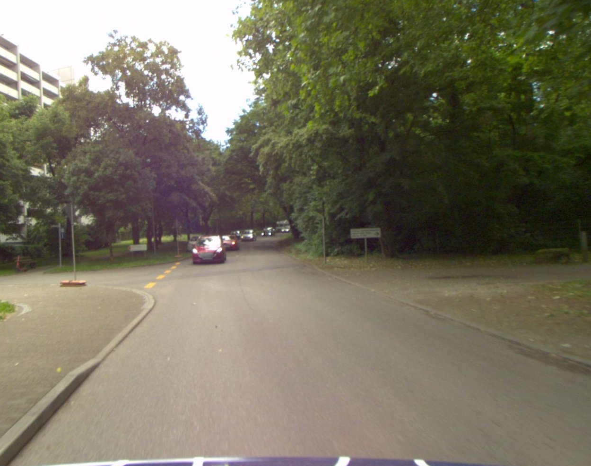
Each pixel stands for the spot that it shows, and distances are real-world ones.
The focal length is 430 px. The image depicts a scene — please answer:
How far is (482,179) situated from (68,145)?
1188 inches

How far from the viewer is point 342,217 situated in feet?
77.7

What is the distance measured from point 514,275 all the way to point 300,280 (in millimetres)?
6169

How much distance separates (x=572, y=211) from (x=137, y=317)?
2147 cm

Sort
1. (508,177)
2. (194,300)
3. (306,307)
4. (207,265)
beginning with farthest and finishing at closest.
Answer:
(207,265), (508,177), (194,300), (306,307)

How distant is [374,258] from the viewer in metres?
20.6

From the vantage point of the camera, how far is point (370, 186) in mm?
20173

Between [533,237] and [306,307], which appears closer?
[306,307]

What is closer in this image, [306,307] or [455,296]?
[306,307]

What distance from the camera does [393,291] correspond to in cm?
1195

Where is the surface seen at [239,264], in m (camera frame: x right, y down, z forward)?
(-3.16, 1.65, 22.54)

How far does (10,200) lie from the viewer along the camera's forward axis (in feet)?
77.6

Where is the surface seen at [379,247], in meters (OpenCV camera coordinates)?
(3.90, 0.75, 23.43)

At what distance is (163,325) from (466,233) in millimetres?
17068

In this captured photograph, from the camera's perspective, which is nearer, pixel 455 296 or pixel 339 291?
pixel 455 296

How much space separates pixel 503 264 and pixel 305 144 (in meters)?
8.66

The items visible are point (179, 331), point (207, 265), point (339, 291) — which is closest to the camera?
point (179, 331)

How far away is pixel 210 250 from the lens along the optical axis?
983 inches

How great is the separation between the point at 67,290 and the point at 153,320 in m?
6.97

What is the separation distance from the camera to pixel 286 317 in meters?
8.58

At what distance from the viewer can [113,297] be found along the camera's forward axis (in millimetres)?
11398

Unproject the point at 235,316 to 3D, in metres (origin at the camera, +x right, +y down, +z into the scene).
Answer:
(-1.28, 1.67, 8.56)

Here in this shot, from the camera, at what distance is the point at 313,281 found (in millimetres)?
14671
